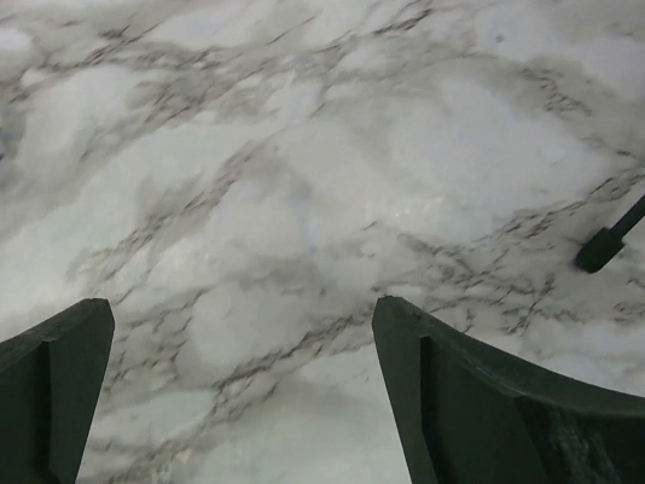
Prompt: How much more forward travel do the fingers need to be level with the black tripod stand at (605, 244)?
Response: 61 millimeters.

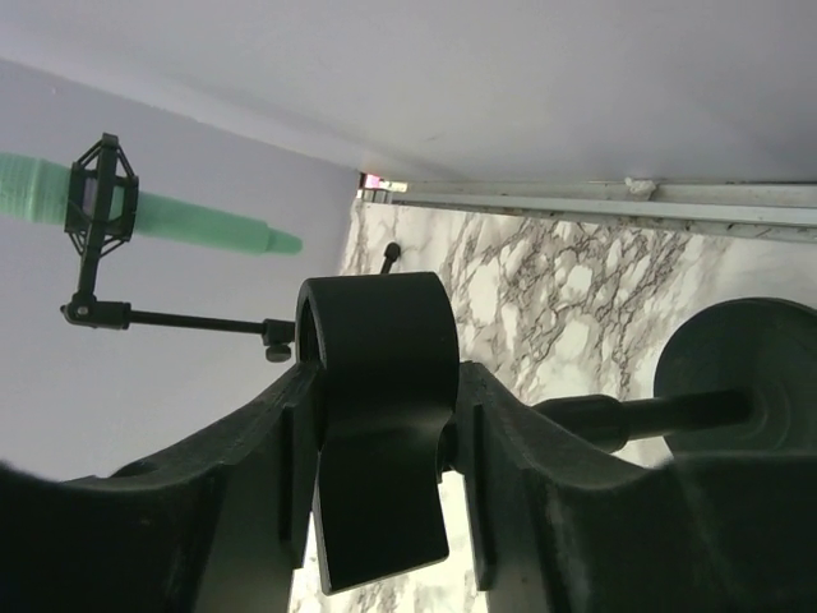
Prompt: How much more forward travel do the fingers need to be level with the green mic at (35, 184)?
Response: 199 millimeters.

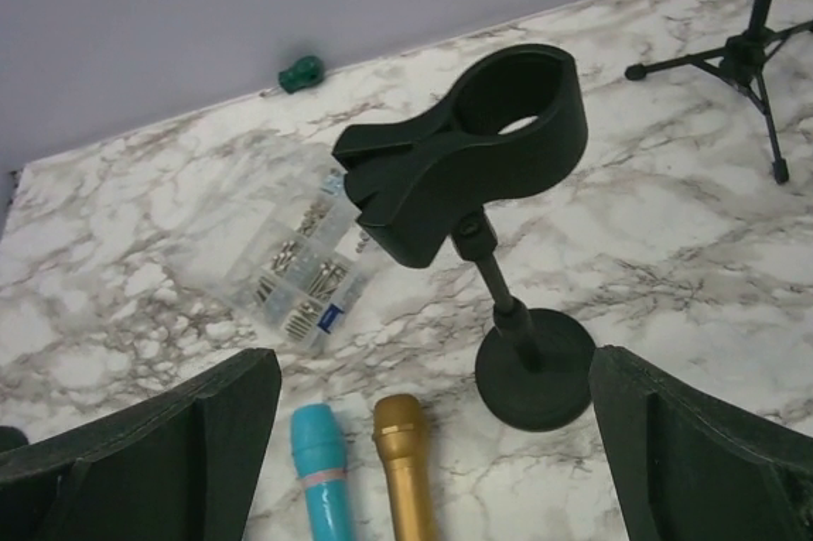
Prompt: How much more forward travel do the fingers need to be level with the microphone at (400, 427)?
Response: 128 millimeters.

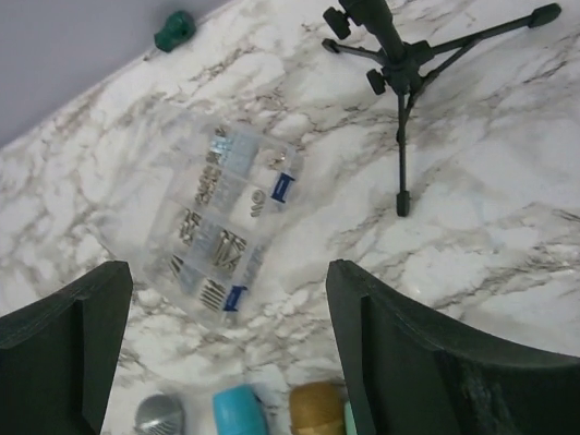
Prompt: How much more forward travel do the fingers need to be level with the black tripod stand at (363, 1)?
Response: 188 millimeters.

